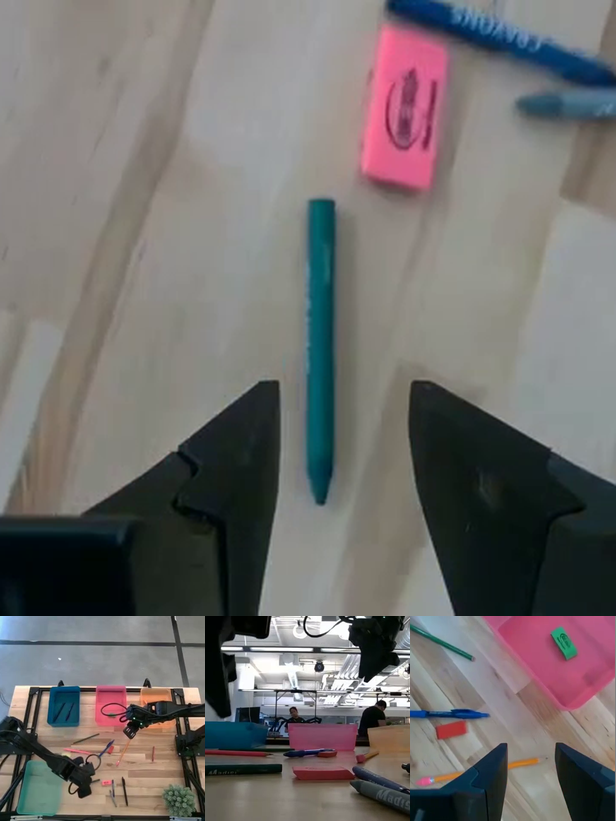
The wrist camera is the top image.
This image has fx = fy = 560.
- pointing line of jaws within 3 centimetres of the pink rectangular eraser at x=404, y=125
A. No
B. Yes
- A
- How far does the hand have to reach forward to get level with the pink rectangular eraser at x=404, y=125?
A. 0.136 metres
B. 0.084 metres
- B
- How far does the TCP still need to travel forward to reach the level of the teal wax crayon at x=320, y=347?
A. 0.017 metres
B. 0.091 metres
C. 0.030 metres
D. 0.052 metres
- D
